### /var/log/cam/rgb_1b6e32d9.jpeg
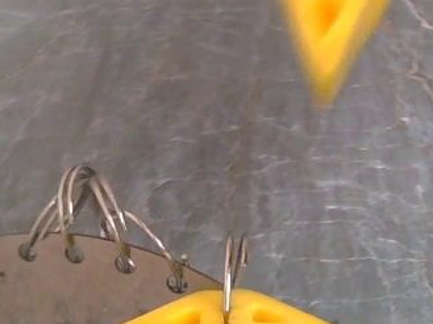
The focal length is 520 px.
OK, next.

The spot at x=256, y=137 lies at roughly 26.4 centimeters from the camera.
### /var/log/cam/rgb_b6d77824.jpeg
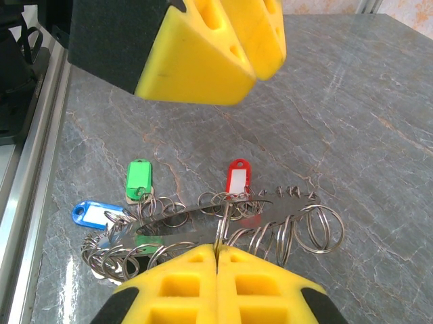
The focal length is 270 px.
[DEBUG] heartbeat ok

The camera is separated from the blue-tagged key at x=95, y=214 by 21.8 centimeters.
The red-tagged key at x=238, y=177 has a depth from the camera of 25.5 centimeters.
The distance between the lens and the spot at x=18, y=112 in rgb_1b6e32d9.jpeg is 27.2 centimeters.
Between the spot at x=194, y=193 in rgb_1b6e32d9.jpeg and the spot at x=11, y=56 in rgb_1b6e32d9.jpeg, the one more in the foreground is the spot at x=194, y=193 in rgb_1b6e32d9.jpeg.
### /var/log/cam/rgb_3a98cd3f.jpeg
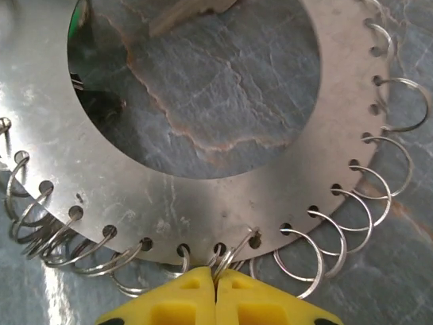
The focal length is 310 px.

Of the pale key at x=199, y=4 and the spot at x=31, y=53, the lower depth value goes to the spot at x=31, y=53.
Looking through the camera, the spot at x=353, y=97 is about 11.3 centimeters away.
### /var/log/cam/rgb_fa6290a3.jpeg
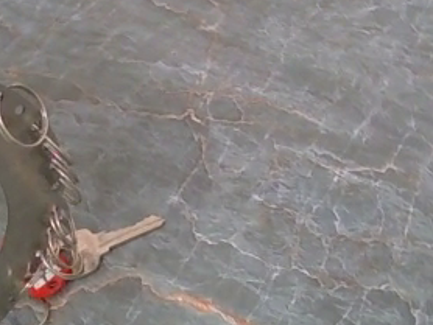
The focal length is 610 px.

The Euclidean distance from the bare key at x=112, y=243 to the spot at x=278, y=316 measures 8.4 centimeters.
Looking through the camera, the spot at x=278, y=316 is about 24.5 centimeters away.
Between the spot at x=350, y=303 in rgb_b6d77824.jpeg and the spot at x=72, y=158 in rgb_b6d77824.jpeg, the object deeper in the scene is the spot at x=72, y=158 in rgb_b6d77824.jpeg.
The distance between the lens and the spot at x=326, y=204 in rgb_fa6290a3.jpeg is 27.2 centimeters.
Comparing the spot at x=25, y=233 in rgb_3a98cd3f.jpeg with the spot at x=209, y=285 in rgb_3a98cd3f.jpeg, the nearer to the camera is the spot at x=209, y=285 in rgb_3a98cd3f.jpeg.
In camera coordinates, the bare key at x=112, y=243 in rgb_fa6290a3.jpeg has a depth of 28.0 centimeters.
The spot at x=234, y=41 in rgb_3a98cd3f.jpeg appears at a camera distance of 14.8 centimeters.
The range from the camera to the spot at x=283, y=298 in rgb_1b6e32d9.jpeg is 21.6 centimeters.
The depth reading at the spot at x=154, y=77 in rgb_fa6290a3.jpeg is 34.4 centimeters.
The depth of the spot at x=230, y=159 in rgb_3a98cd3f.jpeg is 11.9 centimeters.
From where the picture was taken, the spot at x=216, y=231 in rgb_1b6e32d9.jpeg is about 23.3 centimeters away.
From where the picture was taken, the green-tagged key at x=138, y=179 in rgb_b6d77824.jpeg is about 24.3 centimeters away.
